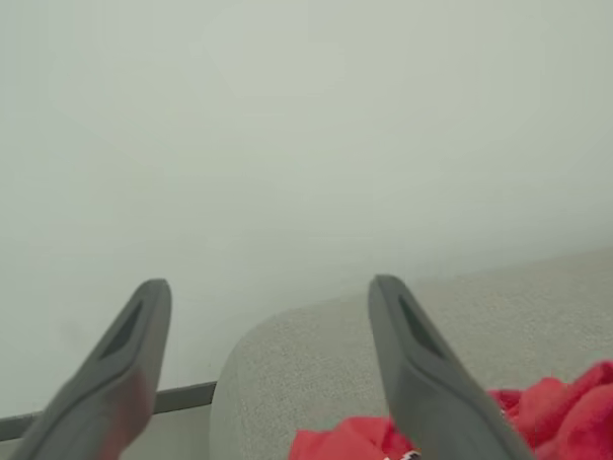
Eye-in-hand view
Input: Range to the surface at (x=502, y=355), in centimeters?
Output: 40.3 centimeters
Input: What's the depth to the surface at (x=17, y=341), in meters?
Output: 0.718 meters
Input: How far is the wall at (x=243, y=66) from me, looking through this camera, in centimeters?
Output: 62.5 centimeters
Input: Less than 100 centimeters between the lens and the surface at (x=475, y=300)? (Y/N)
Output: Y
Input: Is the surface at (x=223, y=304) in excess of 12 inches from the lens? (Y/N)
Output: Y
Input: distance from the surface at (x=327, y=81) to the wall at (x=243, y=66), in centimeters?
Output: 10.8 centimeters
